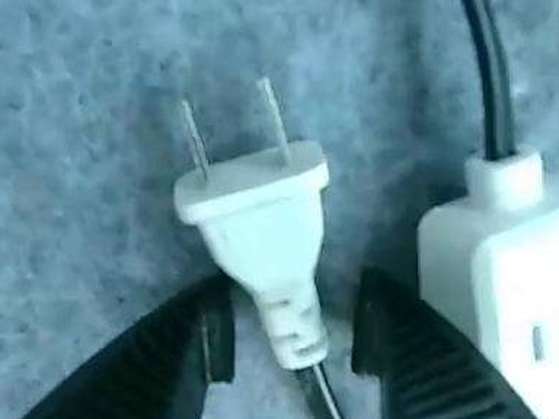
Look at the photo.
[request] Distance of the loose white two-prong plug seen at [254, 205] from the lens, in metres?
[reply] 0.104 metres.
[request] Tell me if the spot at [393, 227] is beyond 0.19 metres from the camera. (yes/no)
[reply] No.
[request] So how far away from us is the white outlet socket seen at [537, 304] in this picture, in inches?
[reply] 4.0 inches.
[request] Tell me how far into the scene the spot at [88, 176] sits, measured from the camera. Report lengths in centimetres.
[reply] 10.8 centimetres.
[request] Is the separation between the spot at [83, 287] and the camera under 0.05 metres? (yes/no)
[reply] No.
